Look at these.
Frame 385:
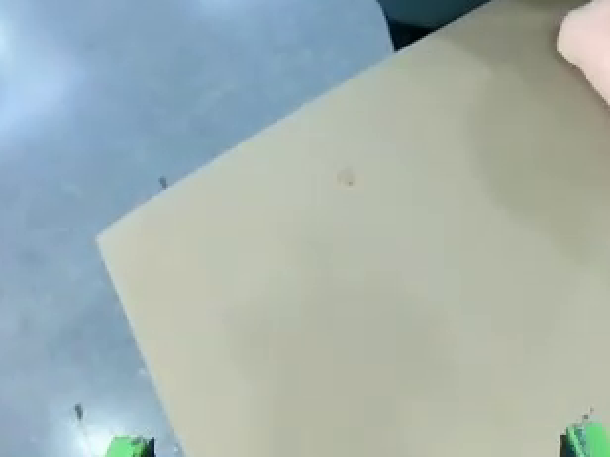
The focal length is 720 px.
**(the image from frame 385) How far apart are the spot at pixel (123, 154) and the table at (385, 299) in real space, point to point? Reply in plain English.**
approx 1.41 m

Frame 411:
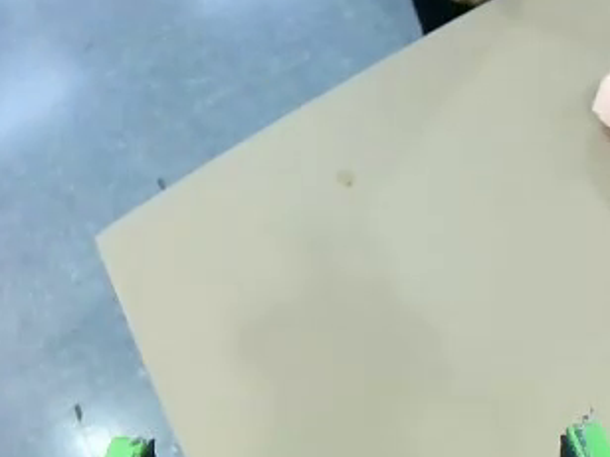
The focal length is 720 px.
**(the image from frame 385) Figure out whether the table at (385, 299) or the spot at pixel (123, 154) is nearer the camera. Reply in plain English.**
The table at (385, 299).

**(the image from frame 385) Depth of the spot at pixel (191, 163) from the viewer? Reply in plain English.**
Looks like 1.83 m.

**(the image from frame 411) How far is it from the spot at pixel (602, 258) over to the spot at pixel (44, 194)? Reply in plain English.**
They're about 1.66 m apart.

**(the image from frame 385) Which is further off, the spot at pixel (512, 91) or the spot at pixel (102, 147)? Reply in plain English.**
My answer is the spot at pixel (102, 147).

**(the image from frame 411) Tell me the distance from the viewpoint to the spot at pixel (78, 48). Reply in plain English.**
Estimated at 2.12 m.

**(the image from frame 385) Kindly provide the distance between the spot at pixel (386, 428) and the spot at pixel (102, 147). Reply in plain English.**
Roughly 1.53 m in a straight line.

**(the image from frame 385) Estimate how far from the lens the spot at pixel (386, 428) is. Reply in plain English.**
Roughly 0.59 m.

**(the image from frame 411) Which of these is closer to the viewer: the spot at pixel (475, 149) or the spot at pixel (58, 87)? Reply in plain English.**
It looks like the spot at pixel (475, 149) is nearer.

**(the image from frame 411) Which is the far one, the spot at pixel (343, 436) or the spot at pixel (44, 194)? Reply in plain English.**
The spot at pixel (44, 194), it's more distant.

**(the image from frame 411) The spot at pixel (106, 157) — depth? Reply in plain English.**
Looks like 1.91 m.

